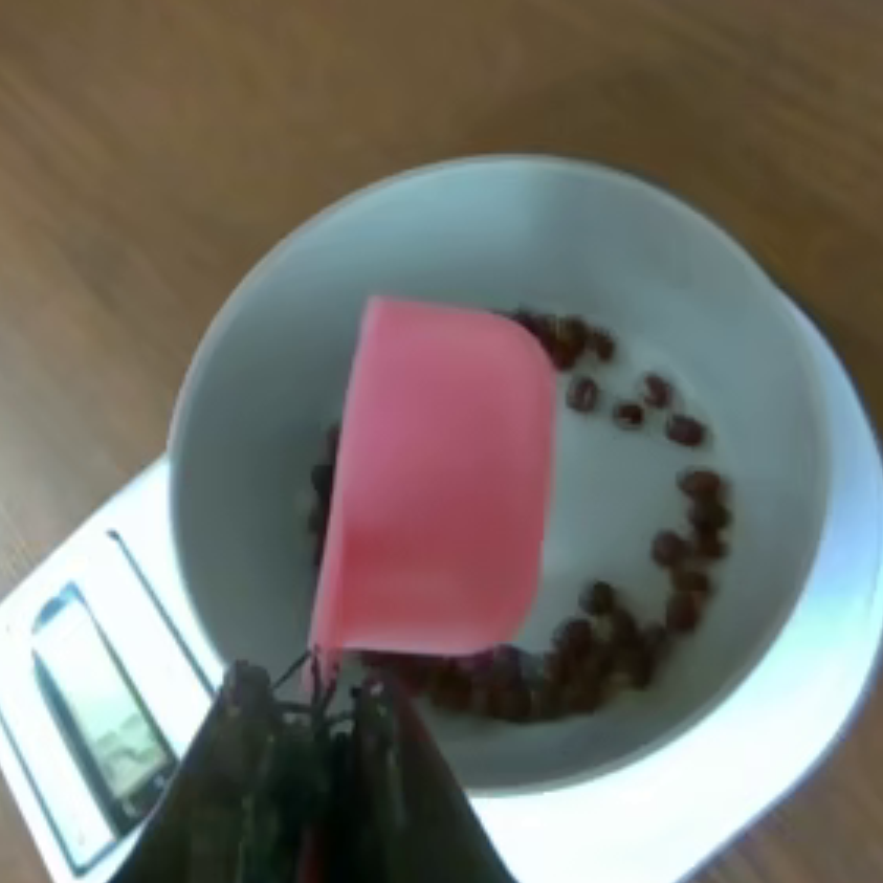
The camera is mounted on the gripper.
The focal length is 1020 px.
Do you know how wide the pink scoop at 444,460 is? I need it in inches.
0.9 inches

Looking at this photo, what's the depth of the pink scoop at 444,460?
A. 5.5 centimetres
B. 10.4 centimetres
B

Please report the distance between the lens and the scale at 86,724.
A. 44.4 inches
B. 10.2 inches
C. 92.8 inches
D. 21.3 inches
B

